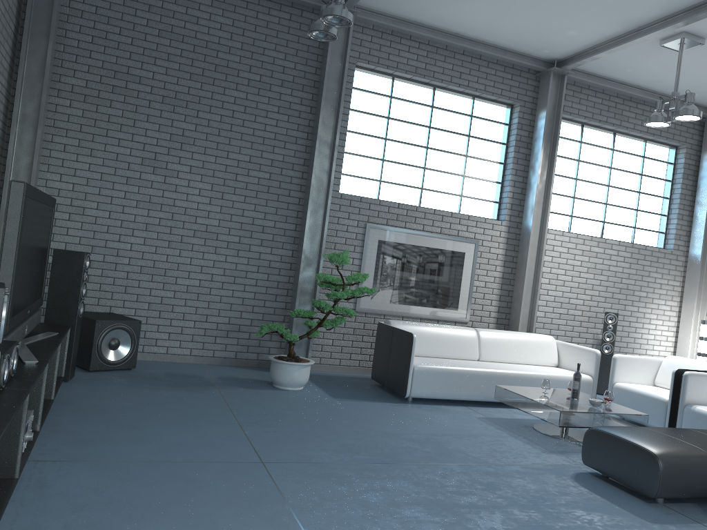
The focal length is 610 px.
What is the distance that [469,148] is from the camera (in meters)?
7.62

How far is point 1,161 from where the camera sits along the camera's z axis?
560 centimetres

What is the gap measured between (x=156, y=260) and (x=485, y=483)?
3977 millimetres

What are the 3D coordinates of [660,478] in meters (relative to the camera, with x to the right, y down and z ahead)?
(1.83, 1.27, 3.65)

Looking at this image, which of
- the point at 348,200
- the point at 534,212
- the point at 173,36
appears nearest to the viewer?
the point at 173,36

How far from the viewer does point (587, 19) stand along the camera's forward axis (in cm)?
622

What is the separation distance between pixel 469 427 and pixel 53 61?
5071 mm

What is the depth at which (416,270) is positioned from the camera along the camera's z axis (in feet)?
23.6

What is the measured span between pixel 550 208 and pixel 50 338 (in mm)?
6263

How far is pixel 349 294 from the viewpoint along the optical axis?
18.2ft

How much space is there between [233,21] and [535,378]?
4.80 metres

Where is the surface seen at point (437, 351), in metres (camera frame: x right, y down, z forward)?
(0.88, 0.91, 6.43)

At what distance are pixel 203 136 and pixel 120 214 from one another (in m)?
1.15

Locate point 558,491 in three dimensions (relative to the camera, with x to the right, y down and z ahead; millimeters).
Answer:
(1257, 1388, 3758)

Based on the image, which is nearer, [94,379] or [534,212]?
[94,379]

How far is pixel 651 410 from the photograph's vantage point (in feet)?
18.9

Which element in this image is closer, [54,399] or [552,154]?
[54,399]

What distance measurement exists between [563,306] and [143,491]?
629cm

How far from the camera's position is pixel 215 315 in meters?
6.42

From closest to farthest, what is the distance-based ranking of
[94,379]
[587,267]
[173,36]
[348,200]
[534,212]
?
1. [94,379]
2. [173,36]
3. [348,200]
4. [534,212]
5. [587,267]

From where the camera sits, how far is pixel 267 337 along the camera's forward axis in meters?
6.63

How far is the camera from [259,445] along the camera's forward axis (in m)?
3.90

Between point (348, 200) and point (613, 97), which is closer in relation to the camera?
point (348, 200)
